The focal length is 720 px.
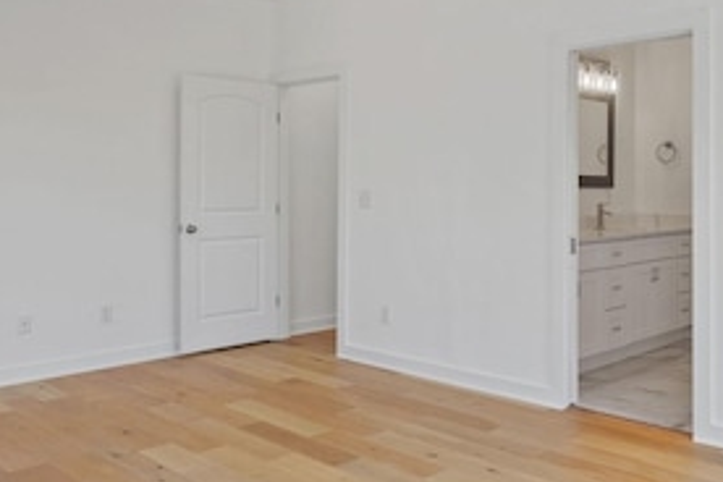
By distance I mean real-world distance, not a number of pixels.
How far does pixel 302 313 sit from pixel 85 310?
178 cm

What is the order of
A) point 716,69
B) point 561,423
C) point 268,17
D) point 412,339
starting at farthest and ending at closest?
point 268,17
point 412,339
point 561,423
point 716,69

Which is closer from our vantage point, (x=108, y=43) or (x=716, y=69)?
(x=716, y=69)

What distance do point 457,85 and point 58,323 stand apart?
9.72 feet

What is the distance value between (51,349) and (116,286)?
0.54 m

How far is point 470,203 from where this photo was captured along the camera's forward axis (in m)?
4.34

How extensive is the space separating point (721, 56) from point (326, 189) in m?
3.98

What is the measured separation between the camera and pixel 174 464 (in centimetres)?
340

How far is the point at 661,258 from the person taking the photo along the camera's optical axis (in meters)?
5.16

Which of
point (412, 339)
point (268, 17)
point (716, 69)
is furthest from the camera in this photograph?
point (268, 17)

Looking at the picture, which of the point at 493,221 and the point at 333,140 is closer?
the point at 493,221

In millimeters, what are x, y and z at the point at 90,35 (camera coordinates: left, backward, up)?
(1735, -5039, 1378)

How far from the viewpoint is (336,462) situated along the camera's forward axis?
3.32 meters

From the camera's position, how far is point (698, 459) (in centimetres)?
308

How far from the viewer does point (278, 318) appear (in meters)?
5.99

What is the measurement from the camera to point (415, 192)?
4695mm

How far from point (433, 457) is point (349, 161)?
2442mm

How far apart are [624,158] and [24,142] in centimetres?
487

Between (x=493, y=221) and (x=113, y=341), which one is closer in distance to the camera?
(x=493, y=221)

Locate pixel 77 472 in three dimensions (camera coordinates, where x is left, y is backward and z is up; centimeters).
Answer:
(115, -337, -96)

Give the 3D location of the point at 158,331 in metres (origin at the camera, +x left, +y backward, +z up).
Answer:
(1.37, -5.46, -0.61)

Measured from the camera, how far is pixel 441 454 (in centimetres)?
334

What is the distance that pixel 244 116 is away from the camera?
5.65 metres
